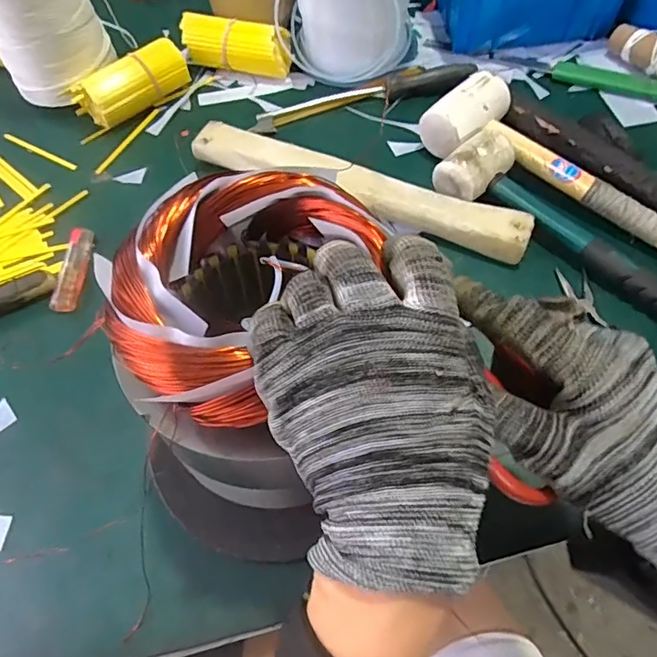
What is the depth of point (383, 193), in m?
0.470
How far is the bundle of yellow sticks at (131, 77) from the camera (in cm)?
56.7
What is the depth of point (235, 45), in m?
0.578
